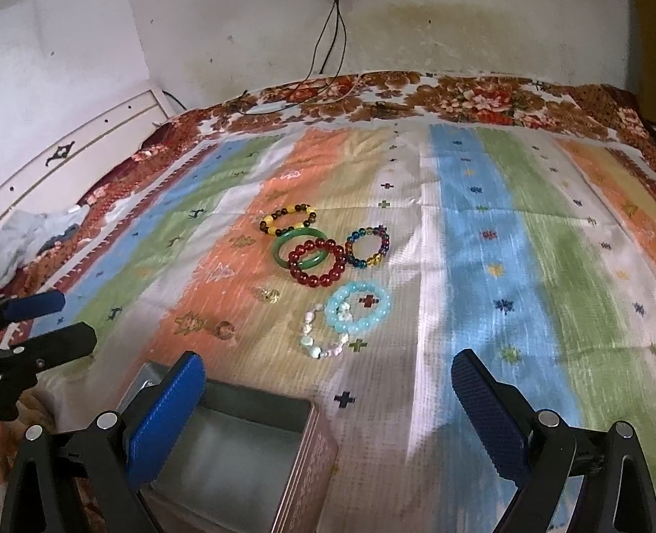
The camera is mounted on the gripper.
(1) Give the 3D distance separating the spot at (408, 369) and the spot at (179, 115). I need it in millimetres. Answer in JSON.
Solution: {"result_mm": 1379}
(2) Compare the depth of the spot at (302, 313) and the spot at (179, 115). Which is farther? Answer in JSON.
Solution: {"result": "spot at (179, 115)"}
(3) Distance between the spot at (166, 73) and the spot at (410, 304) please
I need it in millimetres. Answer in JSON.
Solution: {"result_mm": 1495}
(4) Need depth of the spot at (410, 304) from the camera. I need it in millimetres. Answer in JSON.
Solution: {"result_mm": 294}
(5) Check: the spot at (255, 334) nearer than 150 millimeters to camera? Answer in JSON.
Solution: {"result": false}
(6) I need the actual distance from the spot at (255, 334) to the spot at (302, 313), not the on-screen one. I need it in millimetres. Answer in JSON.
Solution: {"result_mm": 53}
